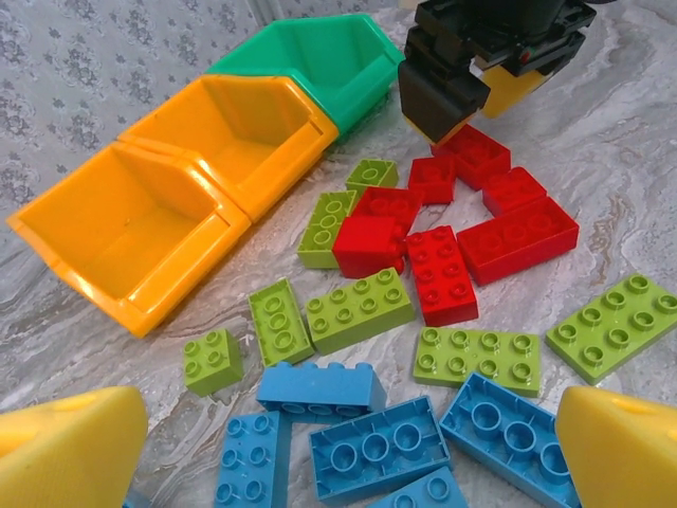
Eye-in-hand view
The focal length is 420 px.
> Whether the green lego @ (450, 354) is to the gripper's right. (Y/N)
Y
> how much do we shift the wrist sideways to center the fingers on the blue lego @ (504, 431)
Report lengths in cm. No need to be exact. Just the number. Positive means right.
7
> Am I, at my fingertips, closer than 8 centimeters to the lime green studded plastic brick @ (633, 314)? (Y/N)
N
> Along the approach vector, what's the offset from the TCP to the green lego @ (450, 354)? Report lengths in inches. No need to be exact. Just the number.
5
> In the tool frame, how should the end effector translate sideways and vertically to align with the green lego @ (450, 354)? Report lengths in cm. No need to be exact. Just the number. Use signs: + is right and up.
6, -8
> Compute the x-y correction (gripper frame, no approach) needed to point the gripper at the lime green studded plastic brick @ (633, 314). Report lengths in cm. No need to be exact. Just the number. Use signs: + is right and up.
15, -5
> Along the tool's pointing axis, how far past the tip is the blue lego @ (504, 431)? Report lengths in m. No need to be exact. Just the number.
0.06
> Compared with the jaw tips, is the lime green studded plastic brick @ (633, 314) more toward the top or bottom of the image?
top
